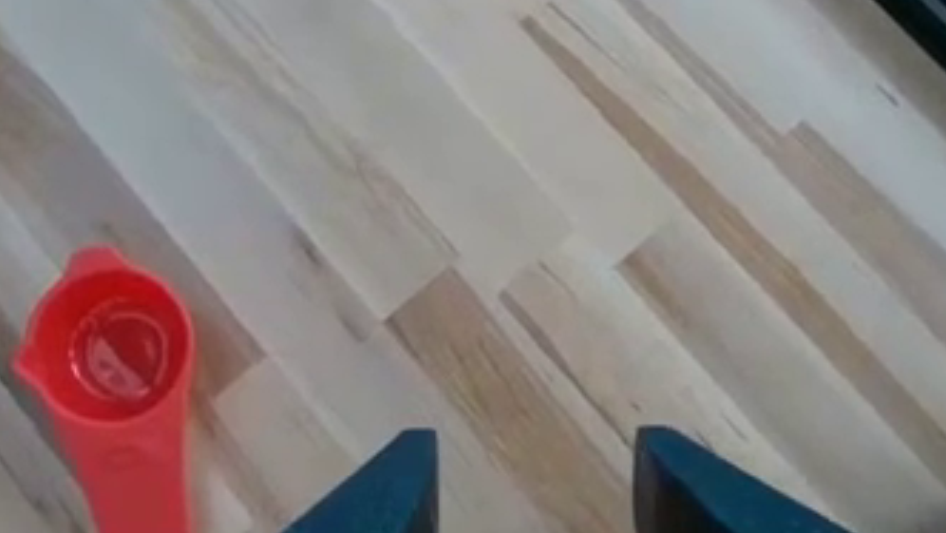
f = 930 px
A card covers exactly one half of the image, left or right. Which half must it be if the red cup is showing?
right

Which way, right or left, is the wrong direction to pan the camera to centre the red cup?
right

